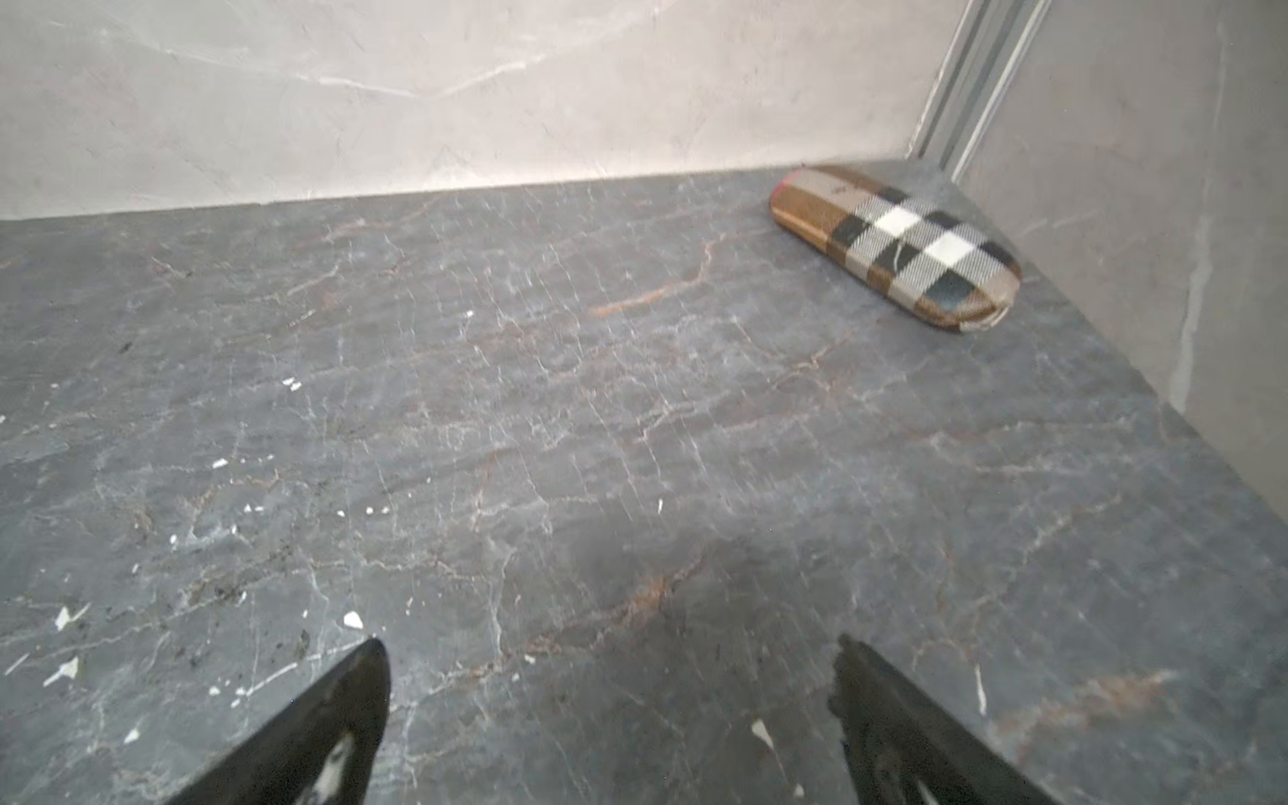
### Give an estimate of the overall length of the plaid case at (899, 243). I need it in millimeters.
158 millimeters

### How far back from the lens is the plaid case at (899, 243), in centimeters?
26.2 centimeters

